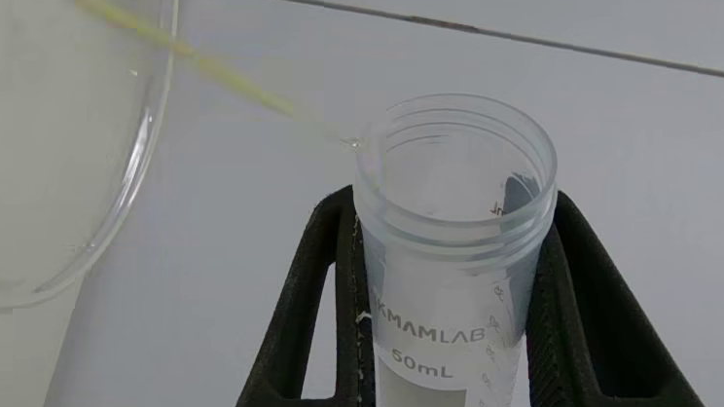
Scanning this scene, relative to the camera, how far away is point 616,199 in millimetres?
377

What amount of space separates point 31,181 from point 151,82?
5.15 inches

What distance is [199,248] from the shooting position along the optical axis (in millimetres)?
364

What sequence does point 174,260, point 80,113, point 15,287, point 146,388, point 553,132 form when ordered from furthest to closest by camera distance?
point 553,132 > point 174,260 > point 146,388 > point 80,113 > point 15,287

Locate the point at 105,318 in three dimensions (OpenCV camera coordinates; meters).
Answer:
(-0.140, 0.063, 0.350)

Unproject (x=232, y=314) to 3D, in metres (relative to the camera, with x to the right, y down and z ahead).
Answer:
(-0.071, 0.062, 0.352)

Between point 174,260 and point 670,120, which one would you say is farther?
point 670,120

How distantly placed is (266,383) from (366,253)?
47 millimetres

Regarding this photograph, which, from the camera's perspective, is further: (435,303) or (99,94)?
(99,94)

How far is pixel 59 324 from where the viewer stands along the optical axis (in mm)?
325

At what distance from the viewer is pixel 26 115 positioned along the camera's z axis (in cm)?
27.0

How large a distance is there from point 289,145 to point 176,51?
96 millimetres

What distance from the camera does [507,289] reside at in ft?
0.461

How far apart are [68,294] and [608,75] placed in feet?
1.129

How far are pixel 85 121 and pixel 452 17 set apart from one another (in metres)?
0.233

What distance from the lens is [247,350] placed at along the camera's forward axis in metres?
0.346

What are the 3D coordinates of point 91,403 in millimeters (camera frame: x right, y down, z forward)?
(-142, 106, 335)

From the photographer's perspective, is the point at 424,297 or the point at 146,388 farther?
the point at 146,388

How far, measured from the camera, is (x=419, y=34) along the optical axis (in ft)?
1.351

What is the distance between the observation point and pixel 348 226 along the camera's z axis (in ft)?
0.517

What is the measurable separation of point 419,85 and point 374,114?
35 millimetres

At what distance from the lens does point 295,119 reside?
39.1cm

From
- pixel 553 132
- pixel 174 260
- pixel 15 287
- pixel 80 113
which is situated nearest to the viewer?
pixel 15 287
